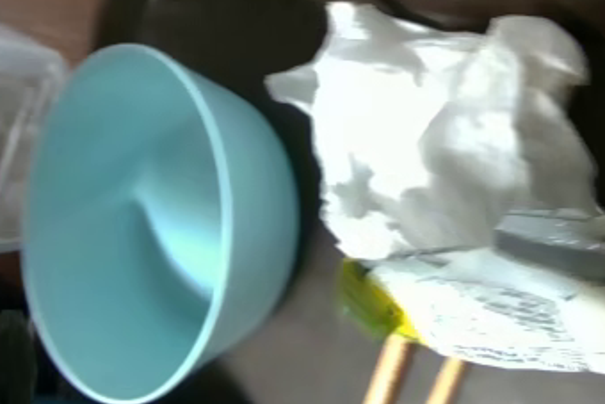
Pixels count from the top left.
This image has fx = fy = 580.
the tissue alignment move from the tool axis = Right: 2.6 cm, up: 1.4 cm.
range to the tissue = 13.9 cm.
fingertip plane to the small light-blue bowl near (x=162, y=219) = 14.2 cm.
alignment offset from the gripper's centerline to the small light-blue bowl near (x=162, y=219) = Left: 7.7 cm, down: 6.0 cm.
